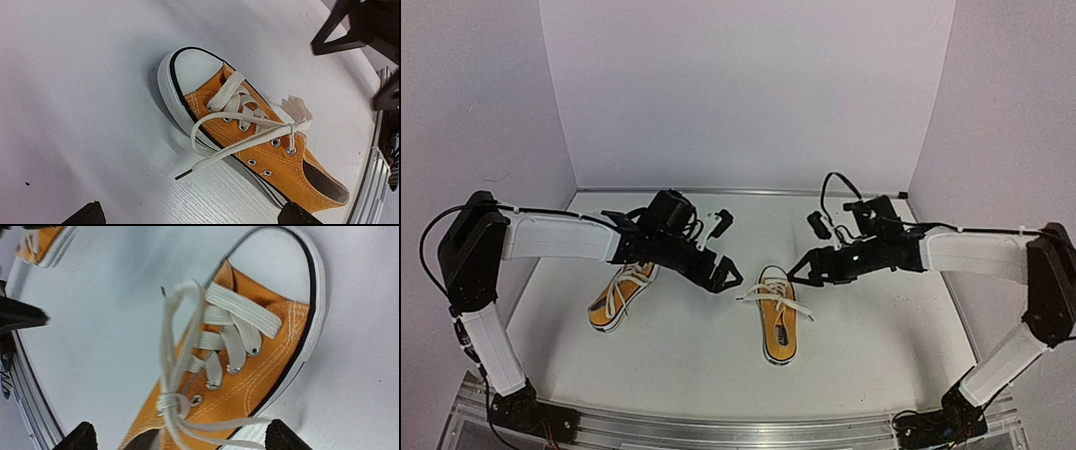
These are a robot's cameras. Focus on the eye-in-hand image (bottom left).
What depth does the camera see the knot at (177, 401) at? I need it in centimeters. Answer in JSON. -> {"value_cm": 14}
